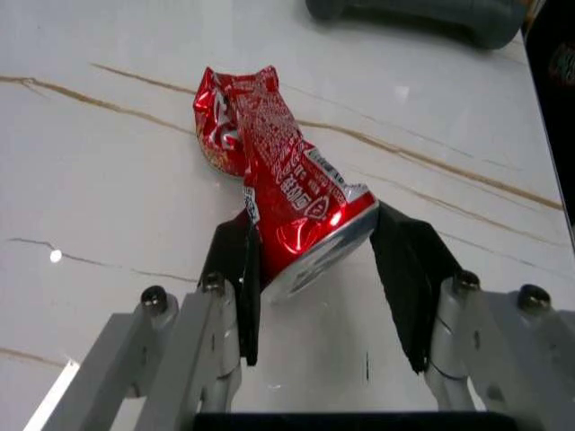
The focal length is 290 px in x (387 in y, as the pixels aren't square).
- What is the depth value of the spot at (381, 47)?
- 28.0 centimetres
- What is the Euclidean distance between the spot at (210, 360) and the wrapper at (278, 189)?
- 5.9 centimetres
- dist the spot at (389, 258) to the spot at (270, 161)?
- 5.8 centimetres
